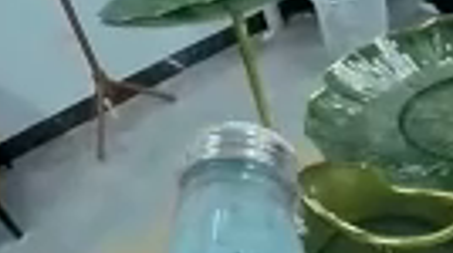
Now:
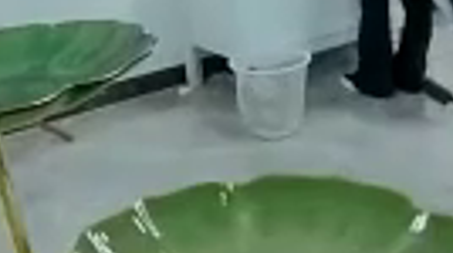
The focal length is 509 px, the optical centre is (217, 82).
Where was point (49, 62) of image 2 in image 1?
out of view
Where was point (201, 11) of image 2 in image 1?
out of view
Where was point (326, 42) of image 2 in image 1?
out of view
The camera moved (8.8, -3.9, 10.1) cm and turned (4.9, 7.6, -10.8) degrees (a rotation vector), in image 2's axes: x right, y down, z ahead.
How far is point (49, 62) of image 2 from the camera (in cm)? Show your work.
Same point in image 1: out of view, so can't triangulate
Depth by eye ≈ 27.1 cm
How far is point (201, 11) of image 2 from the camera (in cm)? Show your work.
Same point in image 1: out of view, so can't triangulate
Depth by eye ≈ 206.9 cm
